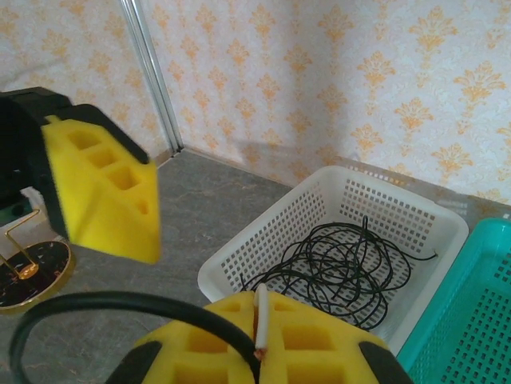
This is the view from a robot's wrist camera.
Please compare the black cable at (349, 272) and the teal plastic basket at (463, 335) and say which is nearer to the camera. teal plastic basket
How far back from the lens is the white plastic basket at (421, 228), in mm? 517
